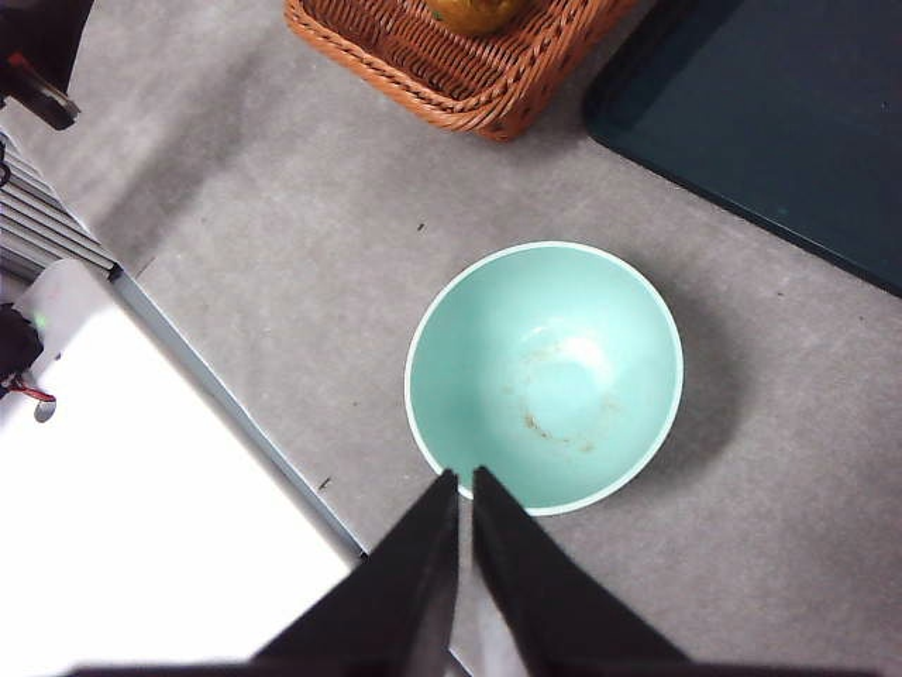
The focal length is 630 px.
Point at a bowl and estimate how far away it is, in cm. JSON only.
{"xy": [543, 373], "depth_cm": 32.3}
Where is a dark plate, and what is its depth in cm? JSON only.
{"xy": [775, 114], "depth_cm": 32.3}
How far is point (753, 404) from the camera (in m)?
0.29
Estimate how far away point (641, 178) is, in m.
0.34
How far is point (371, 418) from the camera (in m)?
0.35
